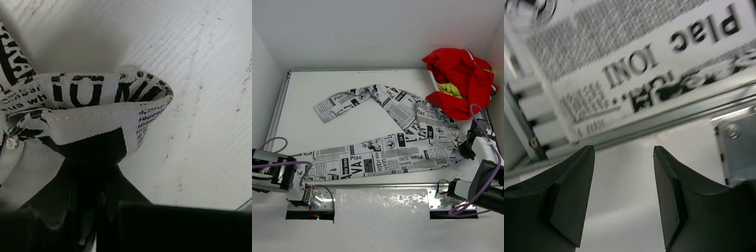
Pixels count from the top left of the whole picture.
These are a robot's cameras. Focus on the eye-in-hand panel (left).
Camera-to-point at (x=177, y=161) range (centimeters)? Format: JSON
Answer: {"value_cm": 17.9}
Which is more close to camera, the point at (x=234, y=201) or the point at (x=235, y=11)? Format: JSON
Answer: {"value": "point at (x=235, y=11)"}
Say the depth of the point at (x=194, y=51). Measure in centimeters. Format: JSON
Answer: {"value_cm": 14.7}
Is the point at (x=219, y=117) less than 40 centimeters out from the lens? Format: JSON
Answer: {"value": true}
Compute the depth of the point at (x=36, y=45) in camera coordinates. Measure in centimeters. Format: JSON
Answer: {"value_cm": 13.4}
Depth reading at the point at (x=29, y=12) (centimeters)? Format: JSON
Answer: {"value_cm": 12.7}
